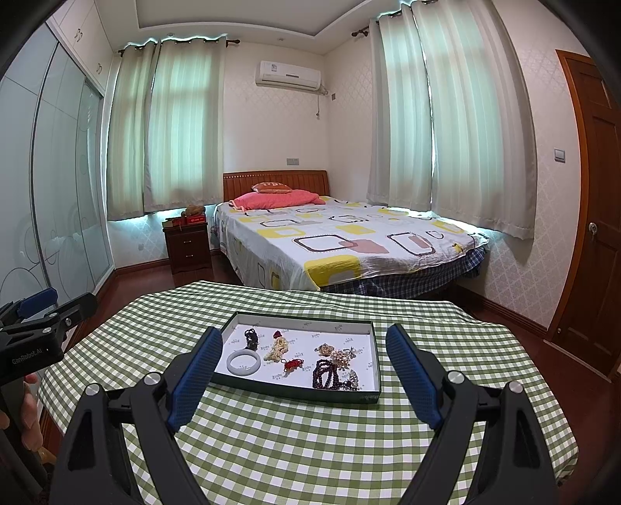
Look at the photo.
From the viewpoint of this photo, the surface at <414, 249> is 108.2 centimetres away.
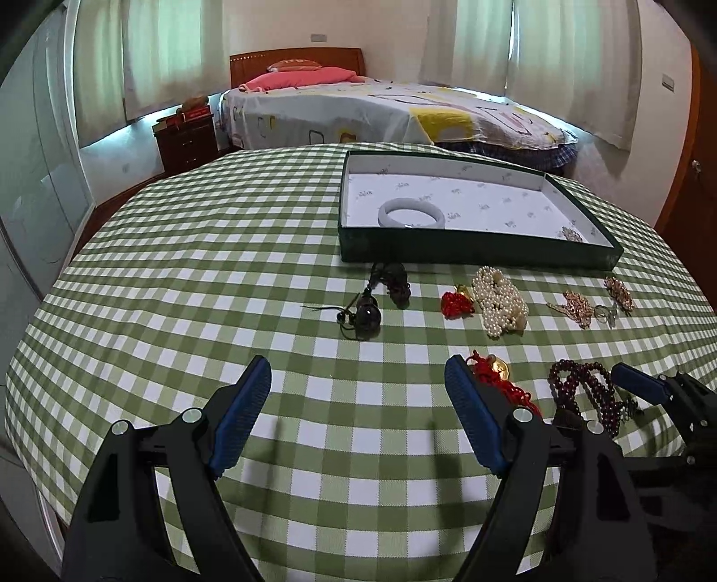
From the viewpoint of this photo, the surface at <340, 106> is 67.4 centimetres away.
